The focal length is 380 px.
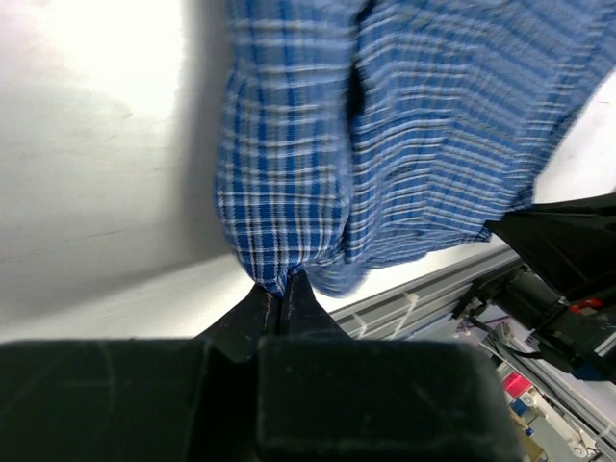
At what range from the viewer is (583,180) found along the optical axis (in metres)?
0.426

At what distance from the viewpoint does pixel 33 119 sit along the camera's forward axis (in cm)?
8.1

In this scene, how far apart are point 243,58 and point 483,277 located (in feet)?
1.376

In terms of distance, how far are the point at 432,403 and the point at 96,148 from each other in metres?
0.095

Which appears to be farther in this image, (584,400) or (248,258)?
(584,400)

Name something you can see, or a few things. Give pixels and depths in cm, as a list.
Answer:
- cloth [290,192]: 11.7 cm

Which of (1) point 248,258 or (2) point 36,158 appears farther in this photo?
(1) point 248,258

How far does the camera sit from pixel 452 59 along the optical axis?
141 millimetres

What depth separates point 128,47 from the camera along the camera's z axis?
0.083 m

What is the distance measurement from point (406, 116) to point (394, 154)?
15 mm

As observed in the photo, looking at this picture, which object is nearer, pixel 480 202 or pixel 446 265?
pixel 480 202

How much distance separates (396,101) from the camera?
13.3 centimetres

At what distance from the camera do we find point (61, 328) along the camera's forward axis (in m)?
0.124

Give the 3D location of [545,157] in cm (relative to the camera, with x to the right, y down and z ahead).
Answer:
(15.9, -5.0, 24.3)

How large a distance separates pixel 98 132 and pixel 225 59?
37mm

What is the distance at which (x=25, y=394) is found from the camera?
32 millimetres

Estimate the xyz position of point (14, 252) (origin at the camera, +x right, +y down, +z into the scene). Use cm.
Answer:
(-7.5, 0.5, 9.8)

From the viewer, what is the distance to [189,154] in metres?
0.110
